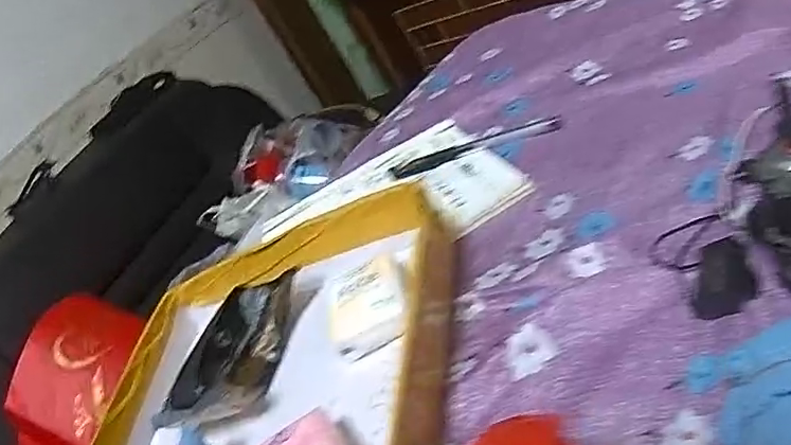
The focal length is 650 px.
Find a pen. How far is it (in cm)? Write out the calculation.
Location: (544, 123)
Opposite edges: (390, 173), (561, 119)
Span in the image = √((561 − 390)² + (173 − 119)²) = 179 px
Actual span ≈ 14.2 cm
Distance = focal length × actual span ÷ span in the image = 650 × 14.2 ÷ 179 = 51.6 cm
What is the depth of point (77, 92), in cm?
132.3
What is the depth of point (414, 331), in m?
0.29
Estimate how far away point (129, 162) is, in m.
1.24
